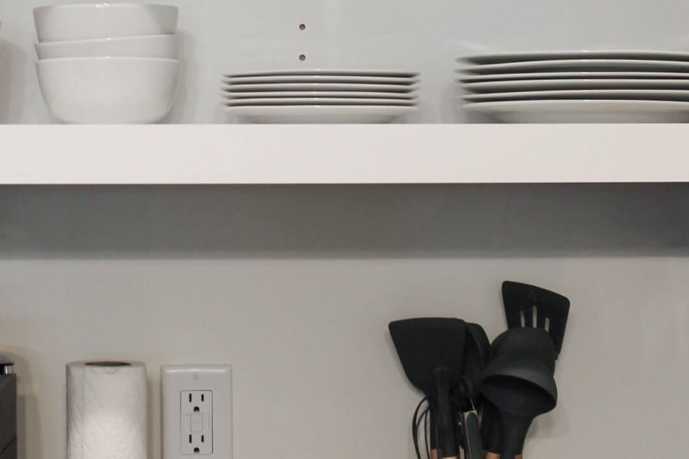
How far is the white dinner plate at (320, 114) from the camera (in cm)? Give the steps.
Endpoints: (228, 114), (411, 114)
Physical size ≈ 18.7 cm
Size in the image = 411 - 228 = 183 px
Focal length ≈ 1080 px
Distance = focal length * physical size / size in the image = 1080 * 18.7 / 183 = 110.4 cm
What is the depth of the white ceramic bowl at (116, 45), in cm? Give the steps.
Endpoints: (35, 47), (179, 47)
Physical size ≈ 15.0 cm
Size in the image = 179 - 35 = 144 px
Distance = focal length * physical size / size in the image = 1080 * 15.0 / 144 = 112.5 cm
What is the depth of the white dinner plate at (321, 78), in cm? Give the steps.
Endpoints: (225, 77), (417, 80)
Physical size ≈ 19.6 cm
Size in the image = sqrt((417 - 225)^2 + (80 - 77)^2) = 192 px
Distance = focal length * physical size / size in the image = 1080 * 19.6 / 192 = 110.2 cm
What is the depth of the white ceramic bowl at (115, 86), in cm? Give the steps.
Endpoints: (39, 88), (176, 88)
Physical size ≈ 14.1 cm
Size in the image = 176 - 39 = 137 px
Distance = focal length * physical size / size in the image = 1080 * 14.1 / 137 = 111.2 cm
